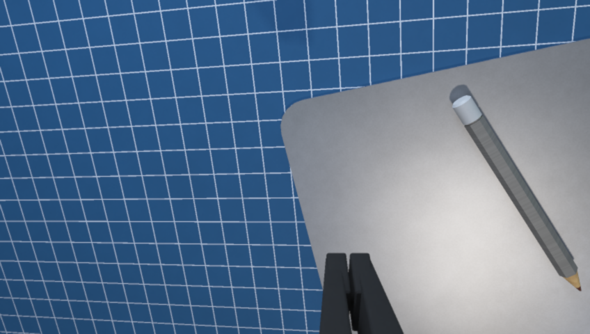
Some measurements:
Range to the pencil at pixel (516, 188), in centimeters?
I'd estimate 22.2cm.
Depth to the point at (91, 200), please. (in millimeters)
I'd estimate 284mm.
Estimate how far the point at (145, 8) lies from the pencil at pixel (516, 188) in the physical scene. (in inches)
They're about 7.9in apart.
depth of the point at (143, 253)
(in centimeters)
I'd estimate 29.0cm.
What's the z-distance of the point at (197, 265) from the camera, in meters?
Maybe 0.285m.
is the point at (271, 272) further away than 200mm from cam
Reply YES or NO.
YES.
